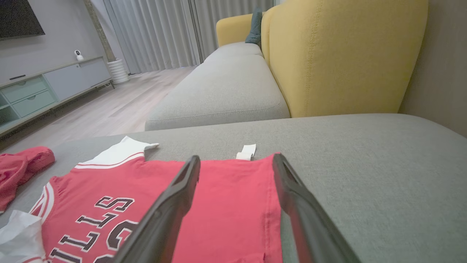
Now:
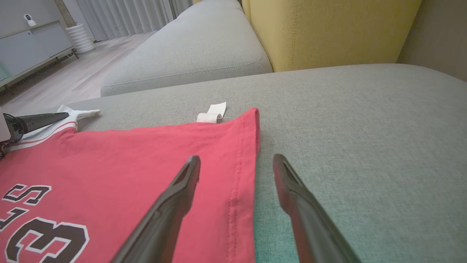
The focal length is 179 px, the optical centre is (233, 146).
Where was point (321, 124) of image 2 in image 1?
[328, 165]
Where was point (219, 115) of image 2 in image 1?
[251, 154]
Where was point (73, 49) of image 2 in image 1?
[110, 80]
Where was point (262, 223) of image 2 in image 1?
[285, 231]
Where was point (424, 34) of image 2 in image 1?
[420, 89]
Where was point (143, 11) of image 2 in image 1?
[173, 51]
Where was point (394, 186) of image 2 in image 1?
[377, 213]
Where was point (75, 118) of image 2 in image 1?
[143, 150]
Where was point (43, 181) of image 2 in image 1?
[127, 195]
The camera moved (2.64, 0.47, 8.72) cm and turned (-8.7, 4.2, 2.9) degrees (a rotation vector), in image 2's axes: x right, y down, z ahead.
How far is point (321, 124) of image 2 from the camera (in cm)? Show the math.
In image 1: (328, 165)
Lens distortion: small
With the camera's turn undone = (328, 165) rotated by (8.7, -4.2, -2.9) degrees = (312, 133)
Disparity in x = 312 - 321 = -9 px, too small to triangulate
Estimated depth ~ 20.7 cm
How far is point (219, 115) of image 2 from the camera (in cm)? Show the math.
In image 1: (251, 154)
Lens distortion: small
With the camera's turn undone = (251, 154) rotated by (8.7, -4.2, -2.9) degrees = (238, 126)
Disparity in x = 238 - 219 = 19 px
Pixels from centre = 238 - 233 = 5 px
Depth = (focal length * move right - pixels from centre * move ahead) / disparity = (179 * 2.64 - 5 * 8.72) / 19 = (472.56 - 43.6) / 19 = 428.96 / 19 = 22.6 cm
